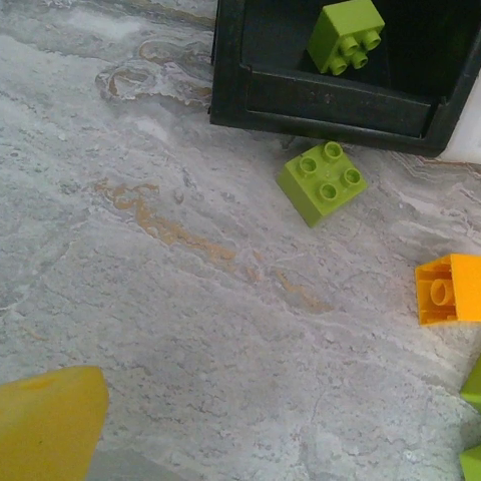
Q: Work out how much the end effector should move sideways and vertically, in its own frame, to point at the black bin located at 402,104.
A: Right 4.8 centimeters, then up 5.0 centimeters.
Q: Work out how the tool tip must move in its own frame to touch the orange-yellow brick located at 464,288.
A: Right 7.6 centimeters, then down 2.7 centimeters, then forward 8.8 centimeters.
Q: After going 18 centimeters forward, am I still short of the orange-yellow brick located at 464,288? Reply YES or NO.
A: NO.
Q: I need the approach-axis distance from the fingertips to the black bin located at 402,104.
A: 13.0 centimeters.
